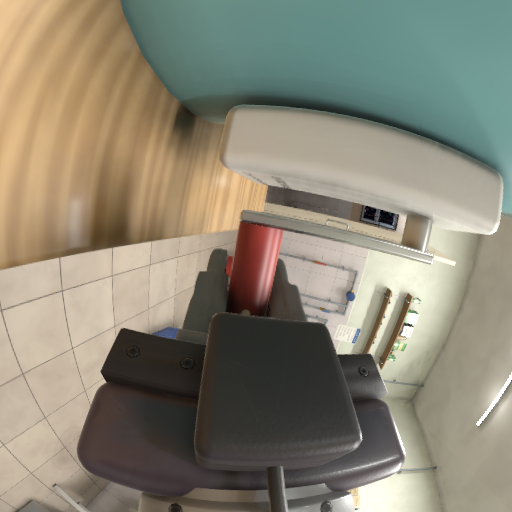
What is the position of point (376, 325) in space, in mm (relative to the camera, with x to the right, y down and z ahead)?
(1401, 808, 2310)

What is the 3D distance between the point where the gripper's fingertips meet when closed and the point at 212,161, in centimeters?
9.4

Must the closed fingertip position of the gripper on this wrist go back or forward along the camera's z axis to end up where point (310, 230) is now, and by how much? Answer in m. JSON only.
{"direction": "back", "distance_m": 0.059}

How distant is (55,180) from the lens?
0.060 m

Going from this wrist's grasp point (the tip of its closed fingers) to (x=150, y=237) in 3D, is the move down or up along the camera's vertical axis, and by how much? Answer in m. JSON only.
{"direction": "up", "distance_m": 0.021}

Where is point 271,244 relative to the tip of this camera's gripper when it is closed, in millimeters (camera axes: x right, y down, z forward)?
(14, -15, -55)

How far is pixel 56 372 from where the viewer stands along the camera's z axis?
2.153ft

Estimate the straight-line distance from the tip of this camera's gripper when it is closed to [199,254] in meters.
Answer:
1.759

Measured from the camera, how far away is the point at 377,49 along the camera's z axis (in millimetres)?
46

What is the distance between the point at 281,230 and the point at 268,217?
0.010 meters

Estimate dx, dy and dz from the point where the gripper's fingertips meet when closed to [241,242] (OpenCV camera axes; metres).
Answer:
(0.001, -0.016, -0.053)

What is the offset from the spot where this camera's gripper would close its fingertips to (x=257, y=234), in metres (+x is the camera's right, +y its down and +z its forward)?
(0.008, -0.019, -0.057)

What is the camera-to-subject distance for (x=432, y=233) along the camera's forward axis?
2.057 meters

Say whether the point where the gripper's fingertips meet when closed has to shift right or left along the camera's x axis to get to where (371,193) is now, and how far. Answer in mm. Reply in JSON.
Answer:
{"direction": "right", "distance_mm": 57}

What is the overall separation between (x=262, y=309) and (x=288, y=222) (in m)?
0.045

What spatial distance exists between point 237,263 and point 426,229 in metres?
0.100

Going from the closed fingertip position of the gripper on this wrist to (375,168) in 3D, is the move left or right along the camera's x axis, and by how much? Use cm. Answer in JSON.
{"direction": "right", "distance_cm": 5.6}

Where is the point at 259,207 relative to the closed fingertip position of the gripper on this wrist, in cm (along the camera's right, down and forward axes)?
(1.3, -8.3, 18.2)

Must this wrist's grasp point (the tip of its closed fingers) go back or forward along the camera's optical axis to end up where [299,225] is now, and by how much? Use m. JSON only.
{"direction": "back", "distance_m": 0.059}

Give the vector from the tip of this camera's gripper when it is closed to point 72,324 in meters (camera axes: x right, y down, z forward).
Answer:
(-0.822, 0.300, 0.604)
